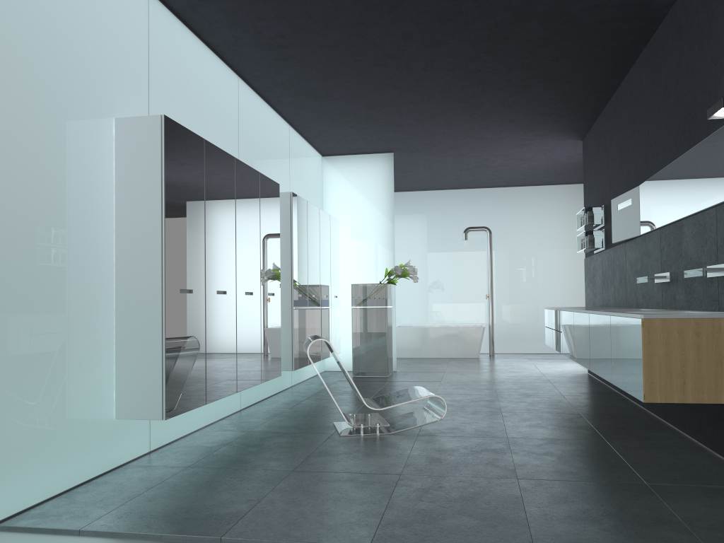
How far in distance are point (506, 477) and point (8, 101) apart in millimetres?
3841

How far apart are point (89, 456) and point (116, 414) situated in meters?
0.38

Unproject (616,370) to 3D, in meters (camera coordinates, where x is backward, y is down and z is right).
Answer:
(-4.72, 0.64, 1.92)

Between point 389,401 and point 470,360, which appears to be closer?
point 389,401

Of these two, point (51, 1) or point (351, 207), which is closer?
point (51, 1)

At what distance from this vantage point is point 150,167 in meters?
4.57

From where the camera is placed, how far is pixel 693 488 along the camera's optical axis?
391cm

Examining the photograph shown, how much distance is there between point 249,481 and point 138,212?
6.81ft

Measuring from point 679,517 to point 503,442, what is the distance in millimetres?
1918

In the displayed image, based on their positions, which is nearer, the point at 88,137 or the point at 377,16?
the point at 88,137

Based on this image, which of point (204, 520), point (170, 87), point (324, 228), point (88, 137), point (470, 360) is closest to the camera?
point (204, 520)

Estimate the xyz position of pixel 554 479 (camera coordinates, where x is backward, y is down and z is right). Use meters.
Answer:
(-4.15, 1.28, 1.27)

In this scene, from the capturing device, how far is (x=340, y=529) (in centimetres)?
328

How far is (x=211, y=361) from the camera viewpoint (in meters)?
5.30

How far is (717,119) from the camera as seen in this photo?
461 cm

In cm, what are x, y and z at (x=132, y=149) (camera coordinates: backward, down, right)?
(-460, -99, -168)

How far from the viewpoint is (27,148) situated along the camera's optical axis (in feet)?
12.2

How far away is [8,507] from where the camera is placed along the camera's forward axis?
3.52m

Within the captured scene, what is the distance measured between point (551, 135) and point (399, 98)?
3.13 meters

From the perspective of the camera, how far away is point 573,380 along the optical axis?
30.3ft

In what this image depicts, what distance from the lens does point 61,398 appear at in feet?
13.1

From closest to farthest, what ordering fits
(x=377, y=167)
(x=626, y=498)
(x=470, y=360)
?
(x=626, y=498)
(x=377, y=167)
(x=470, y=360)

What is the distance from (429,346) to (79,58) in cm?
1003
